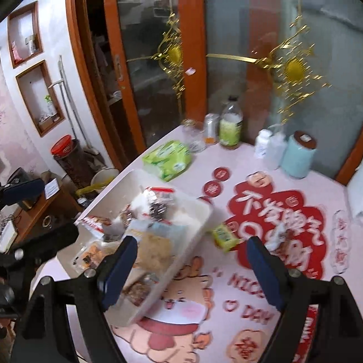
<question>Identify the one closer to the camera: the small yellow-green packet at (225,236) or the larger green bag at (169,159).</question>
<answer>small yellow-green packet</answer>
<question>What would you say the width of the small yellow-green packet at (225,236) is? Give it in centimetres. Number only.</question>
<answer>6.7</answer>
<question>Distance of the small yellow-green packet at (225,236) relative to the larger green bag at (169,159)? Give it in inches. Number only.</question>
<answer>11.4</answer>
